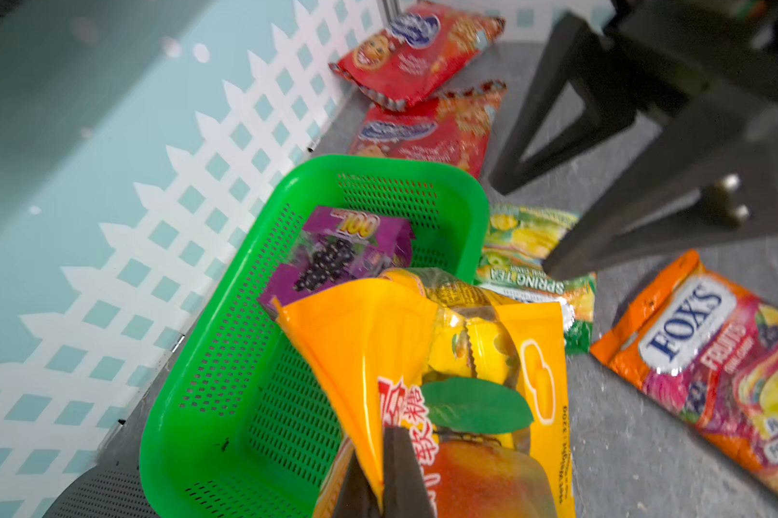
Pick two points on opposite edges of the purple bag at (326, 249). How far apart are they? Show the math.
True span: about 16.8 cm
Opposite edges: (275, 270), (406, 219)
Apparent span = sqrt((406 - 275)^2 + (270 - 219)^2) = 141 px
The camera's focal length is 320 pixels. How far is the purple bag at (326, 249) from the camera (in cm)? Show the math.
Depth = focal length * true span / apparent span = 320 * 16.8 / 141 = 38.1 cm
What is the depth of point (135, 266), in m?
0.443
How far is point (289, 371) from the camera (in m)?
0.404
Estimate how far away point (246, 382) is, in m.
0.397
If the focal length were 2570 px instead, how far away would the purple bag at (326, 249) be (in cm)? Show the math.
Depth = focal length * true span / apparent span = 2570 * 16.8 / 141 = 306.2 cm
